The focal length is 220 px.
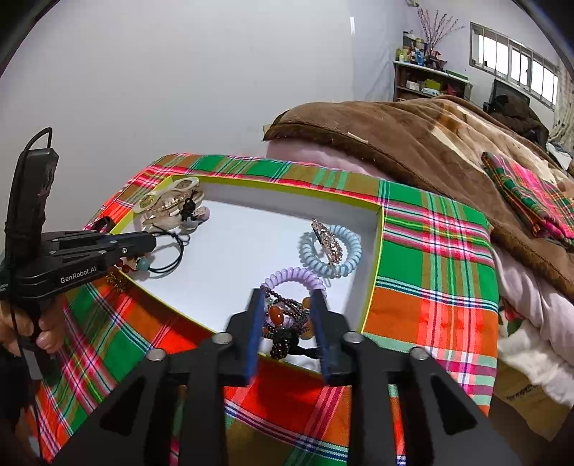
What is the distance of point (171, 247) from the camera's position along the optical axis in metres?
0.22

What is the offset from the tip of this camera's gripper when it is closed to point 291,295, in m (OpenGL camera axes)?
(0.003, -0.006, -0.039)

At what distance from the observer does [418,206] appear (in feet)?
0.73

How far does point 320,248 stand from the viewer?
0.19 meters

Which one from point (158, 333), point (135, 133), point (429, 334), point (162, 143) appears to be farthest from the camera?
point (162, 143)

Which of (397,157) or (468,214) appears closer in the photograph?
(468,214)

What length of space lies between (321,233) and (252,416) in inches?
6.19

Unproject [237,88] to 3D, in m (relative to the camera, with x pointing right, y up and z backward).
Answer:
(-0.218, 0.696, -0.815)

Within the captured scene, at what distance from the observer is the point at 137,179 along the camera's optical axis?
0.35m

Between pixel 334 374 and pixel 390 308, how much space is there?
111 millimetres

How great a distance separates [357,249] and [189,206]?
18.6 centimetres

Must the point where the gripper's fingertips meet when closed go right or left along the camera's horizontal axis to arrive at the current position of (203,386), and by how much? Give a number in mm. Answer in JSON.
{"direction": "left", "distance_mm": 25}

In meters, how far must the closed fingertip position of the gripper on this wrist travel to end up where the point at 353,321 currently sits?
0.05

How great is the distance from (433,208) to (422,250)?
0.07m

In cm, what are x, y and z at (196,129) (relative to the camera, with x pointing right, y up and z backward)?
(-38.6, 48.3, -81.7)

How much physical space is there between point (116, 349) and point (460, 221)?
389 mm

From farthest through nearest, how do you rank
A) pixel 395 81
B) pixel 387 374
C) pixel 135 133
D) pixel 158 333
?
pixel 395 81, pixel 135 133, pixel 158 333, pixel 387 374

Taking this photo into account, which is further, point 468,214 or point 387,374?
point 468,214

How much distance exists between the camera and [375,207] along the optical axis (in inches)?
7.30

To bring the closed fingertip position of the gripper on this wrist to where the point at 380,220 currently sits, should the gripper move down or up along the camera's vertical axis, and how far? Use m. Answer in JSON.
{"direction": "up", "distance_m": 0.053}

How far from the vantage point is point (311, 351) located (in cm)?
10.8

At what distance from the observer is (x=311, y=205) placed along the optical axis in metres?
0.22

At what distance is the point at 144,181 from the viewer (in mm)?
344

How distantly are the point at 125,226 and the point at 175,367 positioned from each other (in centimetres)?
23.7

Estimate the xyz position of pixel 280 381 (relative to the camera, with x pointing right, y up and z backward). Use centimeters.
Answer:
(-0.3, -9.4, -12.5)

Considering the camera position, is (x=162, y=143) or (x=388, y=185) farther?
(x=162, y=143)

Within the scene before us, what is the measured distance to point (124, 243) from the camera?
159mm
